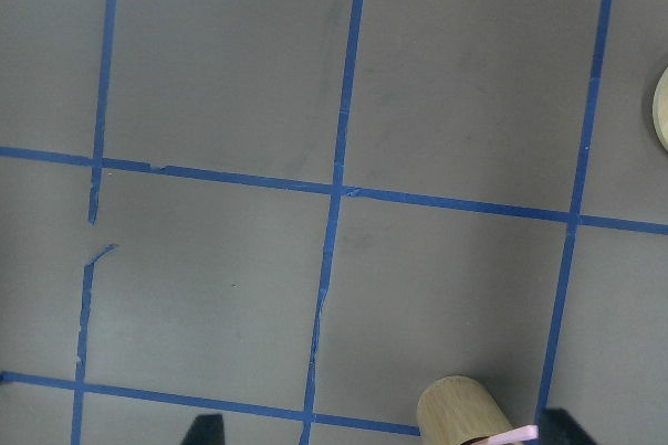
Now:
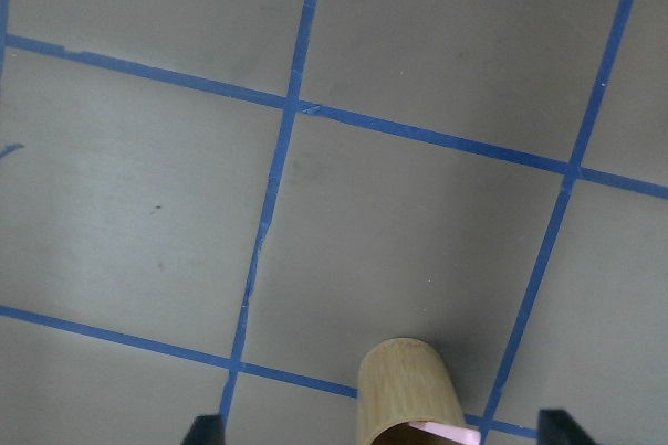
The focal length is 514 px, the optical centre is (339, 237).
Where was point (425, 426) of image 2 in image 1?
[488, 442]
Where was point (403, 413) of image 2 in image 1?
[467, 432]
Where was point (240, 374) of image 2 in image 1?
[313, 425]
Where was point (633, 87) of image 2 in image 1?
[611, 147]
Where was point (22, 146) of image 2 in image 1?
[118, 246]
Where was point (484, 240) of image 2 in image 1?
[509, 283]
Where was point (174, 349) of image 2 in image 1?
[253, 408]
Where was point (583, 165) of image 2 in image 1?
[581, 213]
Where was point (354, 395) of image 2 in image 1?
[417, 433]
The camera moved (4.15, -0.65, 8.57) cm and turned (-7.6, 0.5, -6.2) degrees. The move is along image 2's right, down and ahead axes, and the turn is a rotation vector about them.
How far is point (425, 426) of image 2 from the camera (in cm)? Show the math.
In image 1: (488, 442)
Lens distortion: small
With the camera's turn undone = (488, 442) rotated by (7.6, -0.5, 6.2) degrees = (458, 380)
Shift in y = 380 − 426 = -46 px
Pixels from centre = 380 − 237 = 143 px
Depth = (focal length × move down − pixels from centre × move ahead) ÷ shift = (514 × (-0.65) − 143 × 8.57) ÷ (-46) = (-334.1 − 1225.51) ÷ (-46) = -1559.61 ÷ (-46) = 33.9 cm
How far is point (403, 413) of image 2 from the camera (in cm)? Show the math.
In image 1: (467, 432)
Lens distortion: small
With the camera's turn undone = (467, 432) rotated by (7.6, -0.5, 6.2) degrees = (440, 369)
Shift in y = 369 − 413 = -44 px
Pixels from centre = 369 − 237 = 132 px
Depth = (focal length × move down − pixels from centre × move ahead) ÷ shift = (514 × (-0.65) − 132 × 8.57) ÷ (-44) = (-334.1 − 1131.24) ÷ (-44) = -1465.34 ÷ (-44) = 33.3 cm
